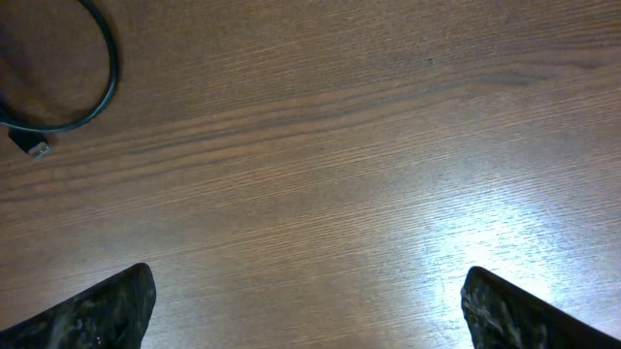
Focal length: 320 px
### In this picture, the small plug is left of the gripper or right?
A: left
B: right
A

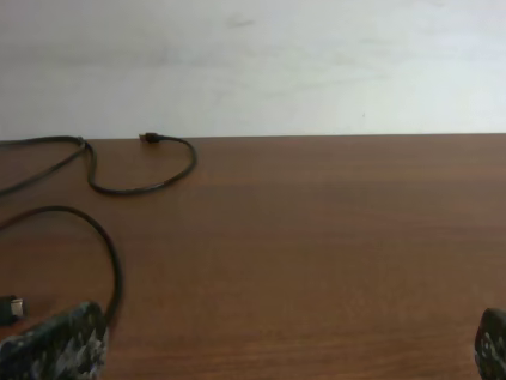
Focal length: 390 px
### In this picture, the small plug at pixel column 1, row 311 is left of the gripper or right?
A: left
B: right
A

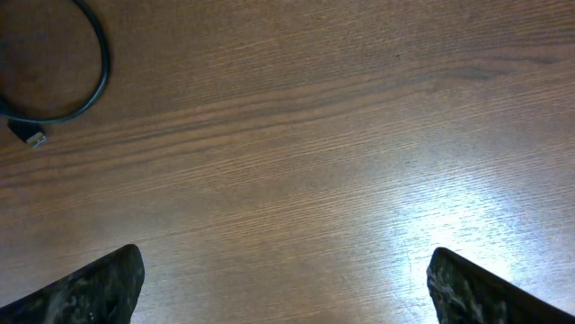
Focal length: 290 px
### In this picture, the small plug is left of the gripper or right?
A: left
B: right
A

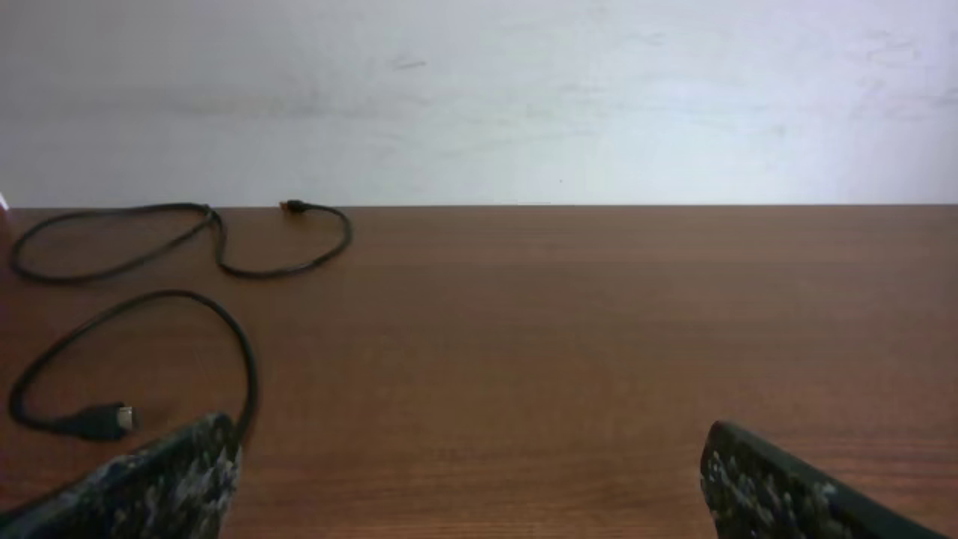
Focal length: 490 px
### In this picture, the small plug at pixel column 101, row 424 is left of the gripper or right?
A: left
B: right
A

